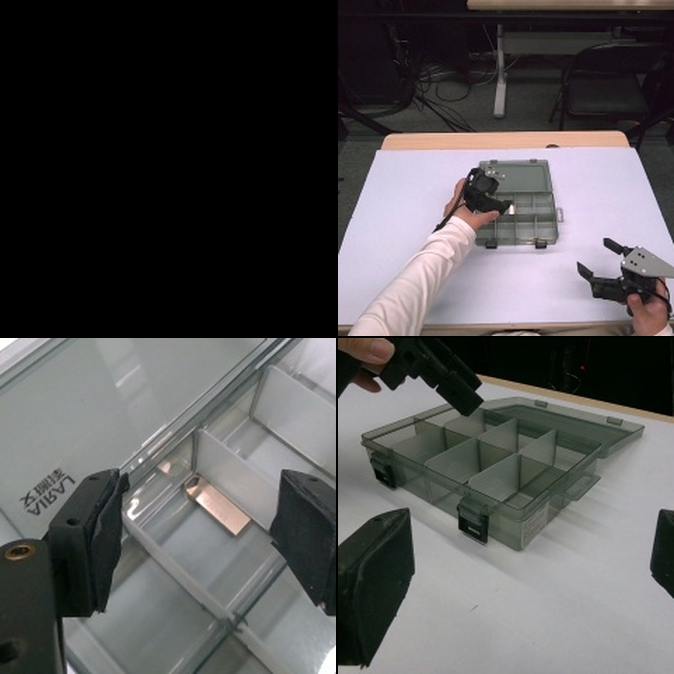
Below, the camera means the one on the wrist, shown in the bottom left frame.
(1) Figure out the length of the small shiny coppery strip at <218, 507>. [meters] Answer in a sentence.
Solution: The estimate for the length of the small shiny coppery strip at <218, 507> is 0.04 m.
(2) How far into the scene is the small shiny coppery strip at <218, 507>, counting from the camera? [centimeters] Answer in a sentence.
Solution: The camera sees the small shiny coppery strip at <218, 507> at a depth of 17 cm.
